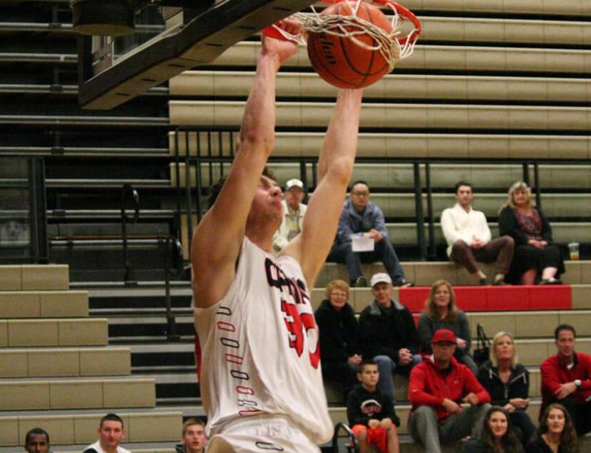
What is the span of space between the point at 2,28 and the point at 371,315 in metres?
7.31

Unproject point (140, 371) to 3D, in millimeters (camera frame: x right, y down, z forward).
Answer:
(-1215, 1137, 19543)

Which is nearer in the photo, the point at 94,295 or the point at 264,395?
the point at 264,395

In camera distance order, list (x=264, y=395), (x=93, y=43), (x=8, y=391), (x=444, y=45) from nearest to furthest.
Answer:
(x=264, y=395) → (x=93, y=43) → (x=8, y=391) → (x=444, y=45)

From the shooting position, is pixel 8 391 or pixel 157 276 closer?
pixel 8 391

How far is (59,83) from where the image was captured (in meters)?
24.8

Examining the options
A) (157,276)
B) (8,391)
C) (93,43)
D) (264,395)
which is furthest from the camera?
(157,276)

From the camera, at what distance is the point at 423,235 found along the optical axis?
22737 mm

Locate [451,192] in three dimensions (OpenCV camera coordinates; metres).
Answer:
(1.45, -0.32, 23.17)

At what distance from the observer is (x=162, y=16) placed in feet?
28.8

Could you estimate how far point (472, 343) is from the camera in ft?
67.6

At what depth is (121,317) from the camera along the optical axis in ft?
67.6

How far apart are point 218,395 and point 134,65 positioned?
1.61m

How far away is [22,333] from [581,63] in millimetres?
10357

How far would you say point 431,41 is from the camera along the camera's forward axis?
89.2 feet

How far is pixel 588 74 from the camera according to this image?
2798 centimetres

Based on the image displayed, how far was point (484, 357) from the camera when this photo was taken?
64.7 feet

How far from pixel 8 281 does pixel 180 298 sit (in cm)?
179

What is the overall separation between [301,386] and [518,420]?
10.0 m

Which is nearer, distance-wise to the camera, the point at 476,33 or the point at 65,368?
the point at 65,368

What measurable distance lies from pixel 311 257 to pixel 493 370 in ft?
33.5

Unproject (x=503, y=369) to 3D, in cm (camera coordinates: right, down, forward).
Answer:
(152, 105, 1825)

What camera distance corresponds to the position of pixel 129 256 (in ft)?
76.4
